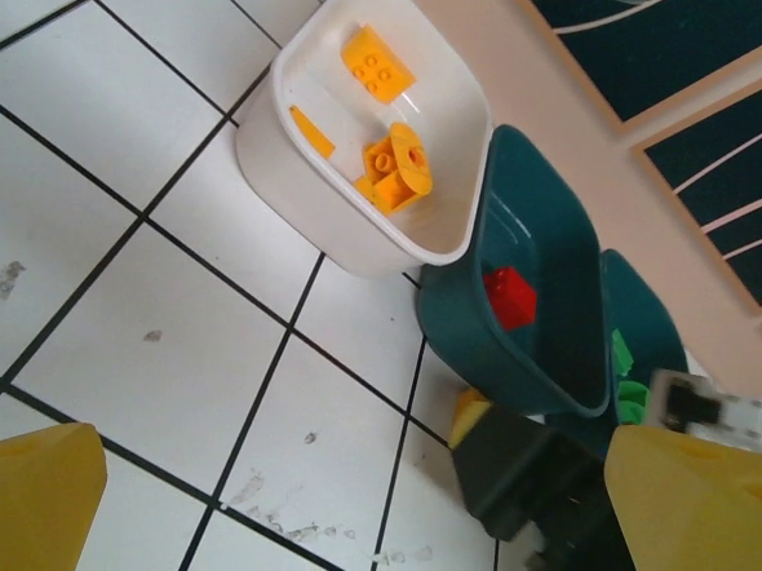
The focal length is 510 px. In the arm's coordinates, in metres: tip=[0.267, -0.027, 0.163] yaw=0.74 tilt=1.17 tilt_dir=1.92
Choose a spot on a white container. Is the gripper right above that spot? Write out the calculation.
White container: pixel (313, 203)
Spot straight below the gripper: (82, 514)
Offset right in the image ≈ 0.071 m
Offset up in the image ≈ 0.164 m
Image right, in the arm's axes = (cos(yaw), sin(yaw)) = (cos(0.74), sin(0.74)) = (0.738, 0.674)
Image up, in the arm's axes = (-sin(yaw), cos(yaw)) = (-0.674, 0.738)
Move = offset right * image right + offset up * image up = 0.071 * (0.738, 0.674) + 0.164 * (-0.674, 0.738) = (-0.058, 0.169) m
New position = tip + move = (0.267, -0.027) + (-0.058, 0.169) = (0.209, 0.142) m
Distance to move = sqrt((-0.058)^2 + 0.169^2) = 0.179 m
Lined up (within 0.02 m)? 0.179 >= 0.02, so no
